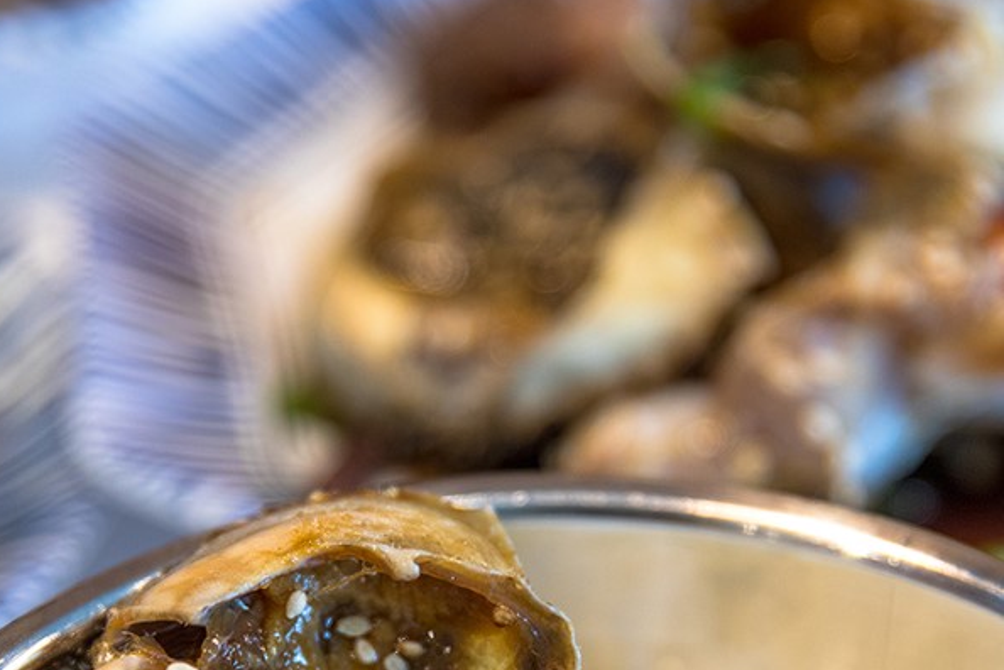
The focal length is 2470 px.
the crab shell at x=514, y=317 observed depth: 41 cm
